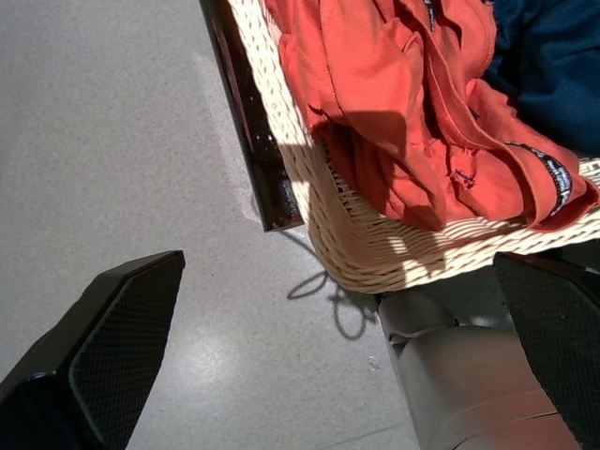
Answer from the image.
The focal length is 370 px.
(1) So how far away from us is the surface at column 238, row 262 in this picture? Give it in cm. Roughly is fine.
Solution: I'd estimate 62 centimetres.
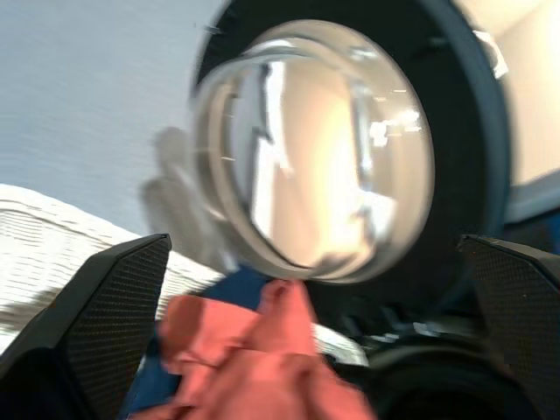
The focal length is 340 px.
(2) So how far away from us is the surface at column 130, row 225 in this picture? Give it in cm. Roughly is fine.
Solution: I'd estimate 69 centimetres.
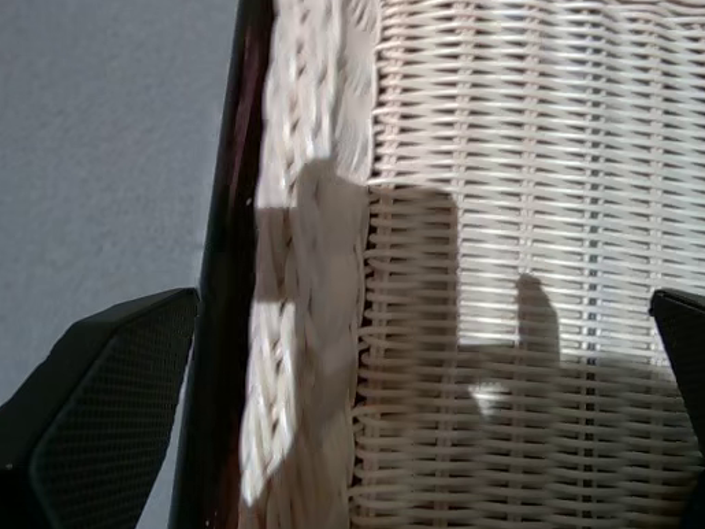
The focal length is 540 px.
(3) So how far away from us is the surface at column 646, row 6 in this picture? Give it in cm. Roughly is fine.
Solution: I'd estimate 19 centimetres.
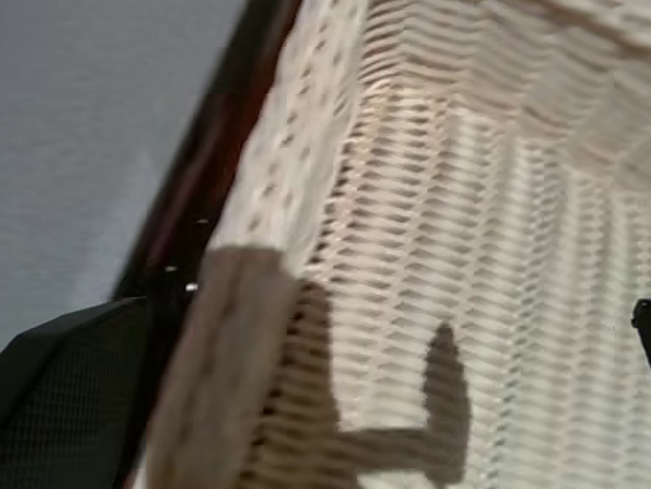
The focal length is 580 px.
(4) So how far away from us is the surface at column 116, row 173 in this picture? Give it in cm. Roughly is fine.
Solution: I'd estimate 52 centimetres.
